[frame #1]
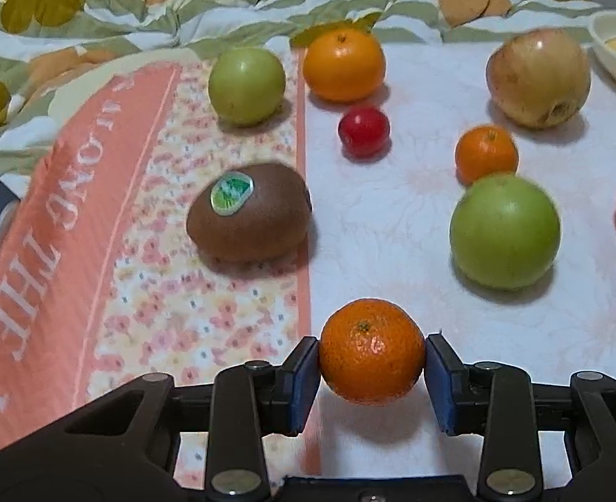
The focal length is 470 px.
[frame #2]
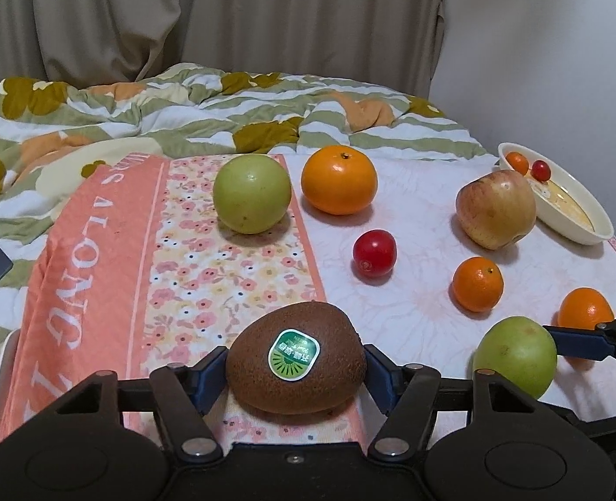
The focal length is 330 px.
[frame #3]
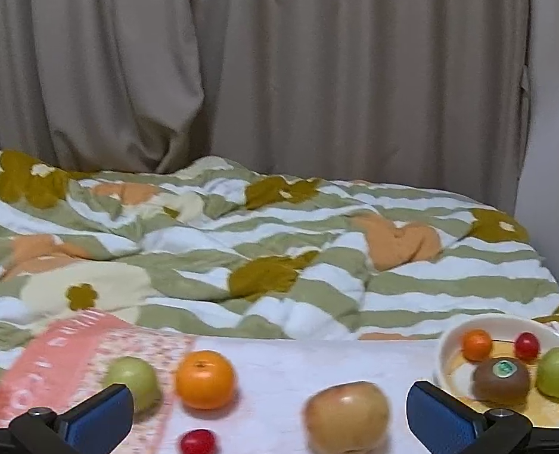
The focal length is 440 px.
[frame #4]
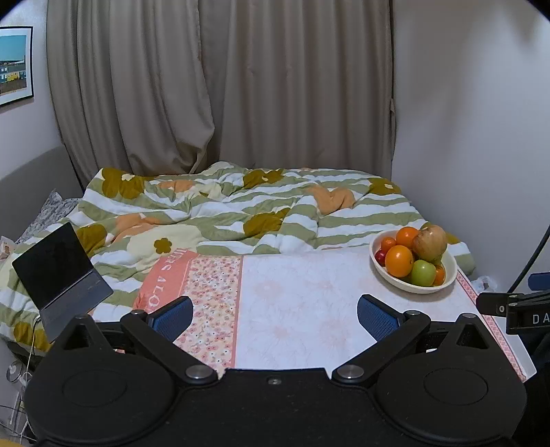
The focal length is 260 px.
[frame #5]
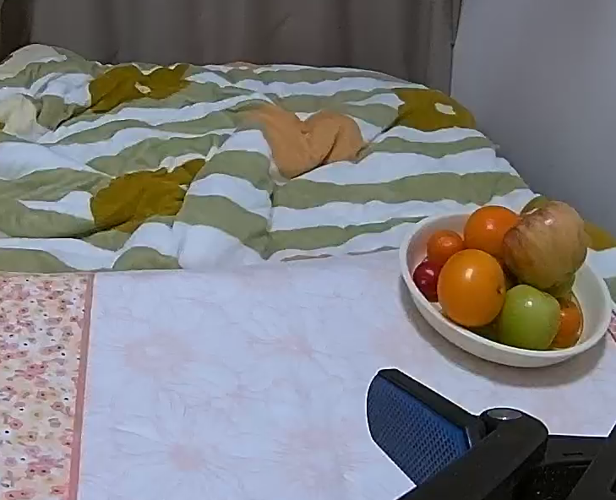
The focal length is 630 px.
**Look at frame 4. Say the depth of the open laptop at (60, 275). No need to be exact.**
Approximately 68cm

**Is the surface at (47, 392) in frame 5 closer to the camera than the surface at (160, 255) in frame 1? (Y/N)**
N

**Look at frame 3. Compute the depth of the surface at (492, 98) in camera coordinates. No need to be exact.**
Approximately 140cm

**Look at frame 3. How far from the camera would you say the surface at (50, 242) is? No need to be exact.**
Approximately 98cm

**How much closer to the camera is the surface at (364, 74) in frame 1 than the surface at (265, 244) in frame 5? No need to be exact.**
61cm

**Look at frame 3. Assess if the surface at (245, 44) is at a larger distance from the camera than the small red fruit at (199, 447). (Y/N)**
Y

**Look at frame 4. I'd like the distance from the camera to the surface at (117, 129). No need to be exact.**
Approximately 126cm

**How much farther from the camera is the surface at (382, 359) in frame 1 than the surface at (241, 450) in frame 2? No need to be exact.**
8cm

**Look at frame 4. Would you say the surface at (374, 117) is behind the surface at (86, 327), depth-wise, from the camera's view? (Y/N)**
Y

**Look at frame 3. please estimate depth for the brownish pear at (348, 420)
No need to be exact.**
Approximately 32cm

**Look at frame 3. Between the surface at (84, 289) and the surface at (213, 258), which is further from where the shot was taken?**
The surface at (213, 258)

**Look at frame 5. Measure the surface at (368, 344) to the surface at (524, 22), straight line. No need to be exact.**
Approximately 107cm

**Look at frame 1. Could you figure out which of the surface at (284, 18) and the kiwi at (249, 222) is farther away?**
The surface at (284, 18)

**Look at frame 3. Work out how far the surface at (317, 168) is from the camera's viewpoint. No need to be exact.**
Approximately 160cm

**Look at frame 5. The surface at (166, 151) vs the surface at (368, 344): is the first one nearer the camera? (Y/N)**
N

